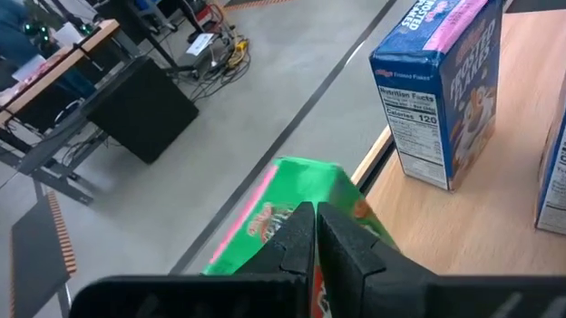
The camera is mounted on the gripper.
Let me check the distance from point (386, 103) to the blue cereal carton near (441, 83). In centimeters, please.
3.9 cm
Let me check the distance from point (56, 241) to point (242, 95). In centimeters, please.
182.2 cm
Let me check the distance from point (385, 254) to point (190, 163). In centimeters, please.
213.0 cm
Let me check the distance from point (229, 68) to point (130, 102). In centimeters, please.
99.0 cm
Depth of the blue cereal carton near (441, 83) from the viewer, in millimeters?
145 mm
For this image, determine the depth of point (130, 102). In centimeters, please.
206.4 cm
